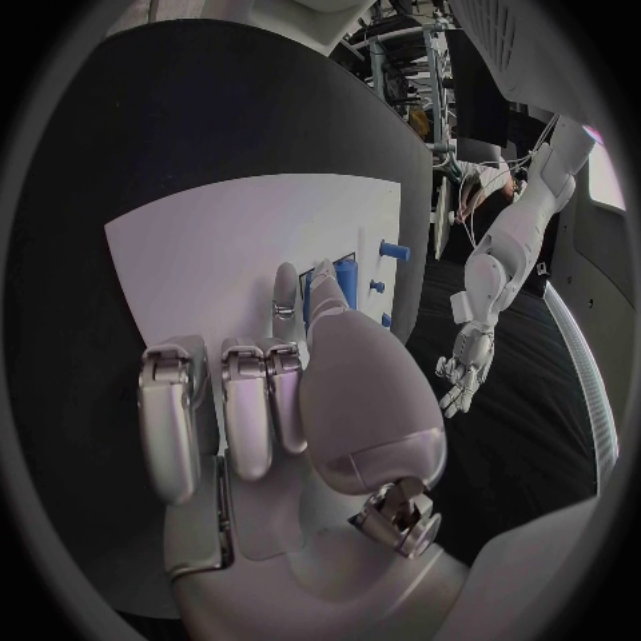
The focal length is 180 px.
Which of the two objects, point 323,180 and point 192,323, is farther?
point 323,180

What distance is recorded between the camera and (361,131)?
0.176 m

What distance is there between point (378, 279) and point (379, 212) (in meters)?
0.086

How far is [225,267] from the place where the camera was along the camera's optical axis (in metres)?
0.108

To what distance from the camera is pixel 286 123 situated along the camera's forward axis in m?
0.110

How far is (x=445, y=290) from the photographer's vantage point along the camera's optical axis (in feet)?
5.679

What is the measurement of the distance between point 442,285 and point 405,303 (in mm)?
1830

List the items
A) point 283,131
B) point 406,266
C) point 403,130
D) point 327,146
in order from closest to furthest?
point 283,131
point 327,146
point 403,130
point 406,266

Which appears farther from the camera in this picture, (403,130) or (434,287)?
(434,287)

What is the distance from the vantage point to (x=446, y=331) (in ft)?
4.032

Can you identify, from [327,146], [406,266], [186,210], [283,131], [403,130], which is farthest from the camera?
[406,266]

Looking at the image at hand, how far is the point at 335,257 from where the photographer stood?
0.622ft

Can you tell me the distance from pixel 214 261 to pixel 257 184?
53mm

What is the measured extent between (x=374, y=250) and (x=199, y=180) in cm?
22.9

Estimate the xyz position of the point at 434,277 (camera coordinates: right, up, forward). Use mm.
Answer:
(1501, 440, 1964)

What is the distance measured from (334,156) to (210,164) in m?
0.126

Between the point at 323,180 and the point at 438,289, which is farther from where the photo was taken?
the point at 438,289

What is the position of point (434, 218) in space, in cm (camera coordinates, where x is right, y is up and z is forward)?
(106.6, 73.7, 131.2)

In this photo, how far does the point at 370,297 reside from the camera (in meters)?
0.272

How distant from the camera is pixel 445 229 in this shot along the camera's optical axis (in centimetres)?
146.1

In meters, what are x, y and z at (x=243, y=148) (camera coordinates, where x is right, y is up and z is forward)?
(-0.049, 0.093, 0.095)

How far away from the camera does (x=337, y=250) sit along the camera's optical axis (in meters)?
0.189
